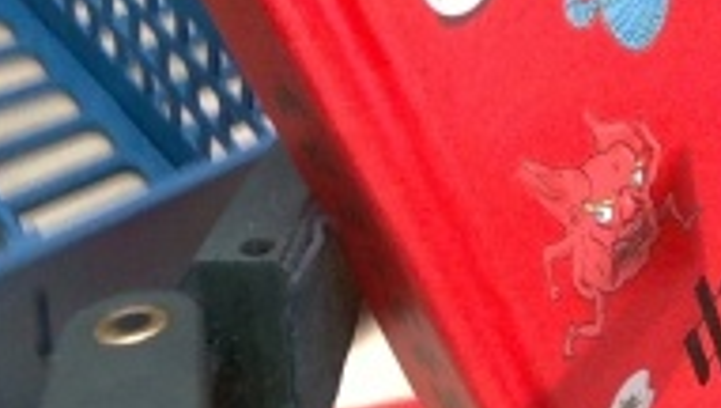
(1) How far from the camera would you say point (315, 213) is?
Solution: About 3.1 in
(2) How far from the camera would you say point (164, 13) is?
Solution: About 10.7 in
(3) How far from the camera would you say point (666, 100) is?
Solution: About 3.7 in
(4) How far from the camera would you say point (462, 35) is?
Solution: About 2.9 in
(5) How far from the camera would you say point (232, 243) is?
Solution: About 2.9 in
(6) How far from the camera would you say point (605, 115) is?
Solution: About 3.4 in
